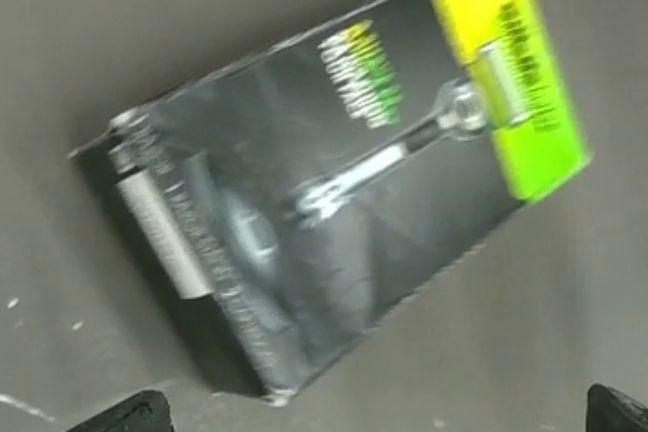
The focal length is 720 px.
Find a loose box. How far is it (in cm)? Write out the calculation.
Location: (325, 168)
Endpoints: (289, 39), (410, 296)
Size in the image = sqrt((410 - 289)^2 + (296 - 39)^2) = 284 px
Real size: about 9.5 cm
Depth = focal length * real size / size in the image = 720 * 9.5 / 284 = 24.1 cm
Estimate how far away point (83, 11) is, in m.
0.24
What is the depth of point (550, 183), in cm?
30.0
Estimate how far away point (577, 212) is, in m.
0.39
